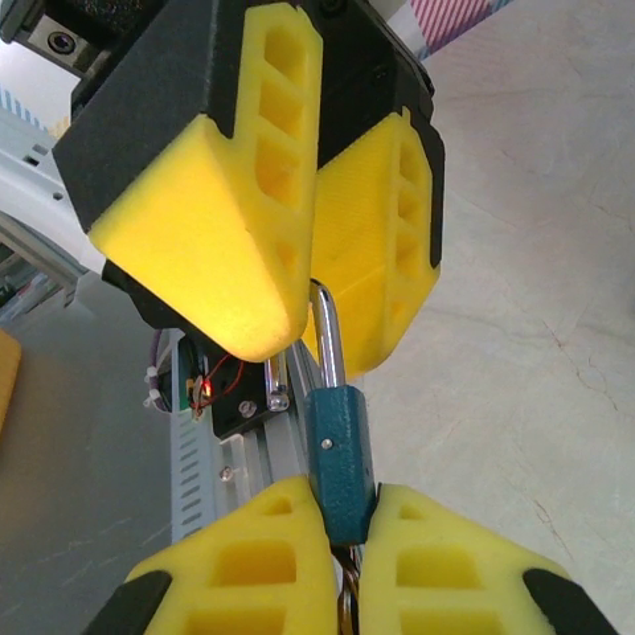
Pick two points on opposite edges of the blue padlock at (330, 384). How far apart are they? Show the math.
Physical size: about 4.5 cm
Edge pixels: (319, 284), (349, 545)
Apparent size = sqrt((349 - 319)^2 + (545 - 284)^2) = 263 px
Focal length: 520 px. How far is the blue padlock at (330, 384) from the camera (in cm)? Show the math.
Depth = focal length * physical size / apparent size = 520 * 4.5 / 263 = 8.9 cm
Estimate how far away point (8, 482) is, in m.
0.511
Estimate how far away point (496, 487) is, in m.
0.283
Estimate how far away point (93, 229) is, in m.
0.092
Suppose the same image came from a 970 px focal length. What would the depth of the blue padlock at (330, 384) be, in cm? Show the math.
Depth = focal length * physical size / apparent size = 970 * 4.5 / 263 = 16.6 cm
